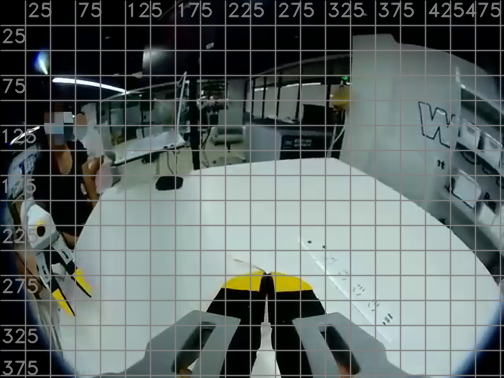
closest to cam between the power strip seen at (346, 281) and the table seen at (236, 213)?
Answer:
power strip
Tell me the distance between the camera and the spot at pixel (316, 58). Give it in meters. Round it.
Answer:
2.5
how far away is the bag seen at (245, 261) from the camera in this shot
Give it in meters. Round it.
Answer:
0.3
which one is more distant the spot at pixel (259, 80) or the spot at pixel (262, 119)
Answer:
spot at pixel (259, 80)
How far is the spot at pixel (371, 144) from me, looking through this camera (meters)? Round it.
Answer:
1.8
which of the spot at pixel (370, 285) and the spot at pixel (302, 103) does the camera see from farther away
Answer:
spot at pixel (302, 103)
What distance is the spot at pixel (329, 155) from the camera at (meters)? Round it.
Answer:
2.3
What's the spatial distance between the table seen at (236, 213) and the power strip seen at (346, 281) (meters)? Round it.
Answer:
0.3
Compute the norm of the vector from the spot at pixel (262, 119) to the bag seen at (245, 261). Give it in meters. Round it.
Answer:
2.9
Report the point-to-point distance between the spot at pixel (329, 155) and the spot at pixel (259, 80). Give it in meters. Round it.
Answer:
3.9
